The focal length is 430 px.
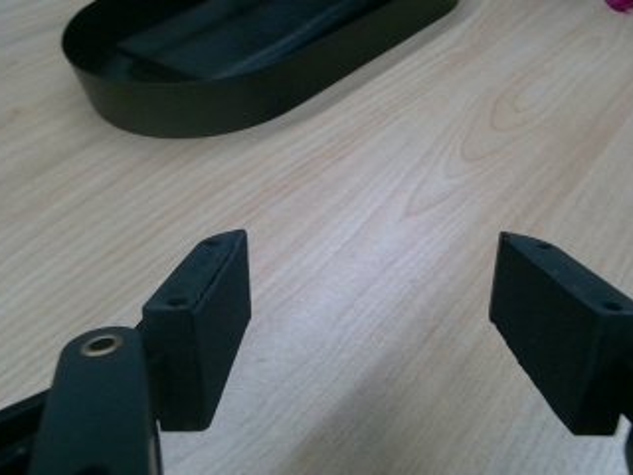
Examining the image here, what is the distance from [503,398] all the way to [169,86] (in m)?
0.188

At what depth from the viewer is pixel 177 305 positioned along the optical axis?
7.1 cm

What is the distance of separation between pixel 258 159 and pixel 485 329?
12.9 centimetres

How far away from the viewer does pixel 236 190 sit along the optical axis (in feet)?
0.644

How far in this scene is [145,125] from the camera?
222 mm

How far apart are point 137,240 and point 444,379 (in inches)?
5.15

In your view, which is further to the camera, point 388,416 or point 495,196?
point 495,196

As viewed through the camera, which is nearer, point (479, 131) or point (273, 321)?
point (273, 321)

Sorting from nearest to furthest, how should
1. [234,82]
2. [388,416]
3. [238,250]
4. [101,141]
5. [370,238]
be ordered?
[238,250]
[388,416]
[370,238]
[234,82]
[101,141]

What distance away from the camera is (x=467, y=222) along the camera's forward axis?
17.5 centimetres

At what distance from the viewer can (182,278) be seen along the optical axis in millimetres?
80

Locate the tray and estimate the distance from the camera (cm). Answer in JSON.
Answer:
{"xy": [210, 109], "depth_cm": 21.2}

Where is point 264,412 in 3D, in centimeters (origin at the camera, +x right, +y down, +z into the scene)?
(-1.6, 5.3, 13.1)

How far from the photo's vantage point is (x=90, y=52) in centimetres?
25.9

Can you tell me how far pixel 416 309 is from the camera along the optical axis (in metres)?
0.150

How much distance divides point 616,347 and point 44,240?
20.1 centimetres

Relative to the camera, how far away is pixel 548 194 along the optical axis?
0.181 m

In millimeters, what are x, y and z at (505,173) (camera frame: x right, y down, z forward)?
(86, -29, 192)
